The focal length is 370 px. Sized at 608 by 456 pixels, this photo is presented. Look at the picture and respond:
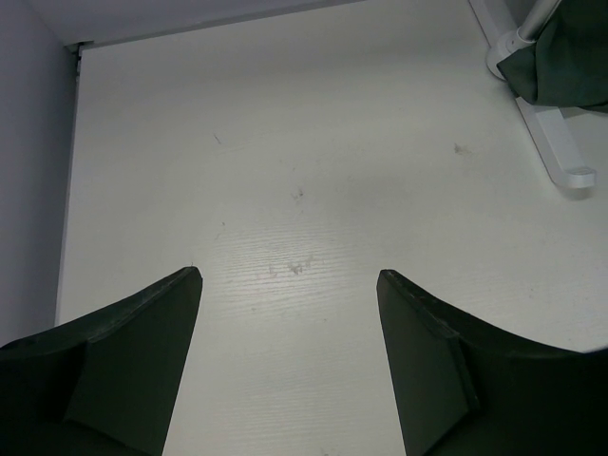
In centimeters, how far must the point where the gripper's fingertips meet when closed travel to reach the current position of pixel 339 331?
24.8

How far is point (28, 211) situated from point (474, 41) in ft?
1.967

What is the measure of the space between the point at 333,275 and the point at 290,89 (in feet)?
0.833

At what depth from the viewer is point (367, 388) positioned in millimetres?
359

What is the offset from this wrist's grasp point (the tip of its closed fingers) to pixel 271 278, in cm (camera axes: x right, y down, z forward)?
(-2.6, 3.1, 25.4)

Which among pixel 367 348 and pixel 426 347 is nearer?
pixel 426 347

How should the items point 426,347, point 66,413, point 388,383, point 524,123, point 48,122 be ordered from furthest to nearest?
point 48,122
point 524,123
point 388,383
point 426,347
point 66,413

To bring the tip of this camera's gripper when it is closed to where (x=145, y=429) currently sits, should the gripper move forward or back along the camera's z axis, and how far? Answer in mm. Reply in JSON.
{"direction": "back", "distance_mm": 49}

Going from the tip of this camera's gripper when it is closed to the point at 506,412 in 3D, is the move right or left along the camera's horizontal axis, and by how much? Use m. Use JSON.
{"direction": "right", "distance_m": 0.038}

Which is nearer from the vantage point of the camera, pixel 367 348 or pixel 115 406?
pixel 115 406

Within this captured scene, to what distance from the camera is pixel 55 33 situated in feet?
1.785

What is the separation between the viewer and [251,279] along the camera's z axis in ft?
1.332

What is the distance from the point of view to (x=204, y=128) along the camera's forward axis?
0.477 meters

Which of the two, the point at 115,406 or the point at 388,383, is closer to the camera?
the point at 115,406

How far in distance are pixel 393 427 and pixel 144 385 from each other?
12.27 inches

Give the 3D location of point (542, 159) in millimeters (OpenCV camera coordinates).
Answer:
(276, -85, 417)

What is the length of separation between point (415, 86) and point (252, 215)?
0.863ft

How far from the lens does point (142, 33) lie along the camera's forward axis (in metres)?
0.562

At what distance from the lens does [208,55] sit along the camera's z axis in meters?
0.518

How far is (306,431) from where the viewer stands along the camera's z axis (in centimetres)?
35.1

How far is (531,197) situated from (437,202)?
10.2cm

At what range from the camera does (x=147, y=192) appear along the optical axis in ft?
1.490

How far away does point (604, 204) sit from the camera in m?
0.395

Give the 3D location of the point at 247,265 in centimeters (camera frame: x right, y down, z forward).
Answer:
(-5.8, 3.5, 41.1)

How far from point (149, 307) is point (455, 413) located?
80 mm

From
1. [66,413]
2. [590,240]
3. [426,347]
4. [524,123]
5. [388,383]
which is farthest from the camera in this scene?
[524,123]

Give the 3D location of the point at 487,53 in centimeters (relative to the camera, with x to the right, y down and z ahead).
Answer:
(24.1, -23.2, 47.2)
